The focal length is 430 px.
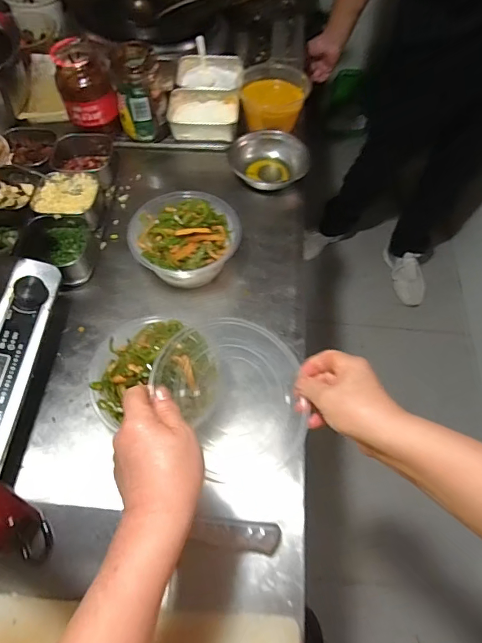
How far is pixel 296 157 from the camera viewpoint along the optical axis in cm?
79.4

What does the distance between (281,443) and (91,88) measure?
0.699m

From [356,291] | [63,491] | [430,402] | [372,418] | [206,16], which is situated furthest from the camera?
[356,291]

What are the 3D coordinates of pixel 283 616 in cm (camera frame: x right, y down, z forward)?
(4.4, 30.5, 44.6)

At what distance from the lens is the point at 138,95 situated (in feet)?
2.552

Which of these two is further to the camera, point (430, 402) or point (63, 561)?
point (430, 402)

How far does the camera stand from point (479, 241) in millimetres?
1522

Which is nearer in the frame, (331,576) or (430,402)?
(331,576)

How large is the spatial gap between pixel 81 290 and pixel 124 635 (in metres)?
0.511

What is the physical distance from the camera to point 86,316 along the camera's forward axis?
650mm

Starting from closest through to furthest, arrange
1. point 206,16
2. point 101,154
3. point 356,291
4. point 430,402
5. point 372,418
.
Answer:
point 372,418
point 101,154
point 206,16
point 430,402
point 356,291

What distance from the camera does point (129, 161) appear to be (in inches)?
34.11

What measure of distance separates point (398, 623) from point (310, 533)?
0.293m

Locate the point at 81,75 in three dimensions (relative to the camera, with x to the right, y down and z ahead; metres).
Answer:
(-0.283, -0.436, 0.764)

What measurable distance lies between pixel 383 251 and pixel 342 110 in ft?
2.740

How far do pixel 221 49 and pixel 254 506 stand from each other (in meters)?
1.118

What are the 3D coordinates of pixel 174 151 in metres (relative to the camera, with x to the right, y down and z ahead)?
(-0.133, -0.343, 0.867)

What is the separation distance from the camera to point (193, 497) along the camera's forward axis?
13.20 inches

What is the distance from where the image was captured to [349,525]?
1.182 m

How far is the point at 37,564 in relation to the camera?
0.465 m

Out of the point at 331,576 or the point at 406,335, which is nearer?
the point at 331,576

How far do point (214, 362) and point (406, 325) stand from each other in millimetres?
1225

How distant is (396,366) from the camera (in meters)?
1.519
